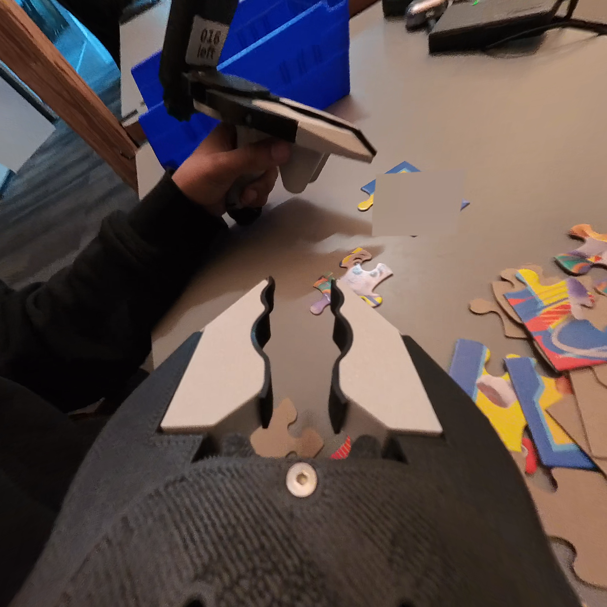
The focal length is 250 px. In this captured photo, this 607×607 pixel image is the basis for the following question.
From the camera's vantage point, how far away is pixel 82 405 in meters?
0.297

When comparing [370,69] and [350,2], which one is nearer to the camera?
[370,69]

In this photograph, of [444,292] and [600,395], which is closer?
[600,395]

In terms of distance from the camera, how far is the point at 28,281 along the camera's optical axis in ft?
6.002

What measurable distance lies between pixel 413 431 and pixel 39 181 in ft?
13.496

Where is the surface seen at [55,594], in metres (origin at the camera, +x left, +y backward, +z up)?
(0.039, -0.040, -0.045)

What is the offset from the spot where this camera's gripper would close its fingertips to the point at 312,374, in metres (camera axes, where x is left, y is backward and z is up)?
(-0.007, -0.049, -0.071)

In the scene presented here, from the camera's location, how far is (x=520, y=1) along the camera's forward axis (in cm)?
29.4

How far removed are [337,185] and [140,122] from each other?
23.5 centimetres

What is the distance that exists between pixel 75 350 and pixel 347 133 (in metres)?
0.330

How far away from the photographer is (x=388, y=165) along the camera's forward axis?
281mm

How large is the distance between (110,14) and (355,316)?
6.245ft

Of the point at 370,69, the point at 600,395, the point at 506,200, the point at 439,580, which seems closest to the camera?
the point at 439,580

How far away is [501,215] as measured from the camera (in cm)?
21.5

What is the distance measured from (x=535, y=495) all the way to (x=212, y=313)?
26.6cm

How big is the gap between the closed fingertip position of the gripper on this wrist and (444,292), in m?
0.121

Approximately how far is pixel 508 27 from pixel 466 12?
65 millimetres

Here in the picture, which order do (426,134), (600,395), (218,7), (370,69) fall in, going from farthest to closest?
1. (370,69)
2. (426,134)
3. (218,7)
4. (600,395)

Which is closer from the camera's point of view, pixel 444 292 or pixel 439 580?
pixel 439 580

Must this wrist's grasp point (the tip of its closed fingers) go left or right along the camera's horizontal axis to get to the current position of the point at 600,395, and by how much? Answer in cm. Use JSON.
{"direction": "right", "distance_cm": 16.8}

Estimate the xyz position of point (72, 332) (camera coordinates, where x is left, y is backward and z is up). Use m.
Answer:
(0.236, -0.260, -0.029)

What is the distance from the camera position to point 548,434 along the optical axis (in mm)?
143

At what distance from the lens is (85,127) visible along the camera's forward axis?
4.350ft

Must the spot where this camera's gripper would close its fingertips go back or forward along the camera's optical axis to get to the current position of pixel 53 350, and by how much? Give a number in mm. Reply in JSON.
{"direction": "forward", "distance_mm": 104}

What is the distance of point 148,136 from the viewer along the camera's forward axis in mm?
303

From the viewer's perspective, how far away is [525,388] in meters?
0.156

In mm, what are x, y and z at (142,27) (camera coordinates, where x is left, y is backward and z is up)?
(568, -896, 969)
